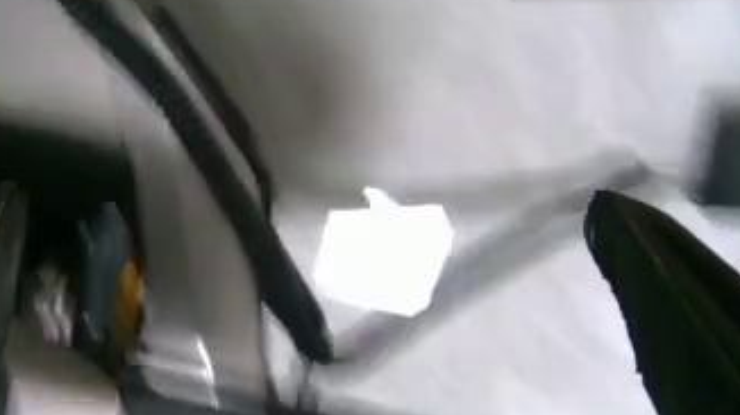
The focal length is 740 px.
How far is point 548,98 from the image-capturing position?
0.775 meters

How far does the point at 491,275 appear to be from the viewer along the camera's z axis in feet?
2.729

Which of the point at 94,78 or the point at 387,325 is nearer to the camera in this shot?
the point at 94,78

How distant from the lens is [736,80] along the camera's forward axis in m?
0.782

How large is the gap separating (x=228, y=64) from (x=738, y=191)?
50.3cm

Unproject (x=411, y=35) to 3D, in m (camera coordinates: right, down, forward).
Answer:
(0.037, -0.167, 0.740)

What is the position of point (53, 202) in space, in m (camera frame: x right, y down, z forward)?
(-0.215, -0.003, 0.479)

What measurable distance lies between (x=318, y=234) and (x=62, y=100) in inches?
14.73

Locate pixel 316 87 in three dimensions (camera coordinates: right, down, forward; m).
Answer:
(-0.056, -0.120, 0.745)

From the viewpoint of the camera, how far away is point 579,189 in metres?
0.800

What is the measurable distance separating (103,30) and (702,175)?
60.6cm

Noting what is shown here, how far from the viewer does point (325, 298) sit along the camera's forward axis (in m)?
0.818

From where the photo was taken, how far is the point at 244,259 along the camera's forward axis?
53.5cm

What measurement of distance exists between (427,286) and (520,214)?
12.4cm

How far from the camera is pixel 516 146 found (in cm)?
78.9

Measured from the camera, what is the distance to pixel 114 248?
0.476 metres

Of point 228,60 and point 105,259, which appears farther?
point 228,60

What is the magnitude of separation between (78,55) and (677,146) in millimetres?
597

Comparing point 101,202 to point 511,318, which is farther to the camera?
point 511,318

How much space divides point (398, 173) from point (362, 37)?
14.4 cm

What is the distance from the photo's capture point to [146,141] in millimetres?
477
